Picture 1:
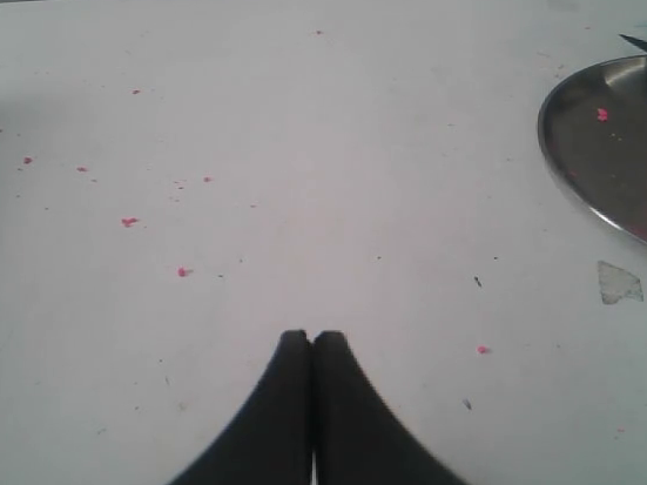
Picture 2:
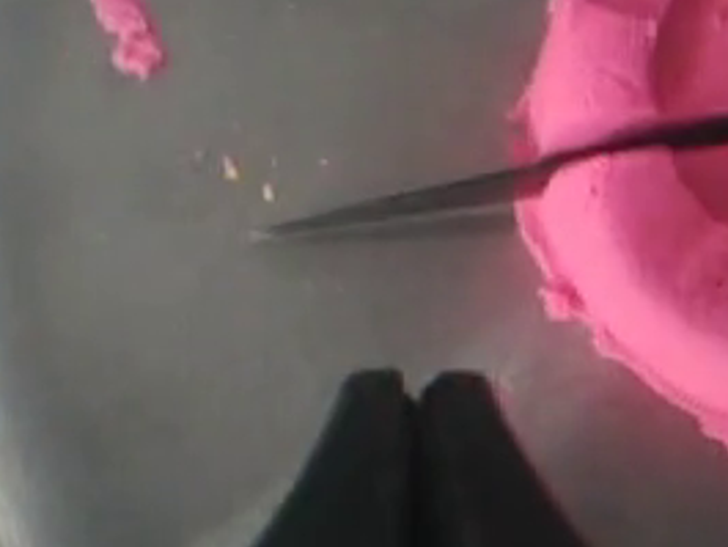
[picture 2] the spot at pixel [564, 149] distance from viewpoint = 15 centimeters
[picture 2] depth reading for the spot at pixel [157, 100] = 18 centimeters
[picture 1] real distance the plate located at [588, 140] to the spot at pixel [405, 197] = 14 centimeters
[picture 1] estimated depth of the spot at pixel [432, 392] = 26 centimeters
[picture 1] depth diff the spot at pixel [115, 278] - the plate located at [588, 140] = -8 centimeters
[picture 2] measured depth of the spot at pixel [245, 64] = 18 centimeters
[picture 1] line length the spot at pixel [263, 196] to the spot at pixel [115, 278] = 10 centimeters
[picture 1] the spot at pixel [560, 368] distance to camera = 27 centimeters
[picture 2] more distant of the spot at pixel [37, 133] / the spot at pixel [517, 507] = the spot at pixel [37, 133]
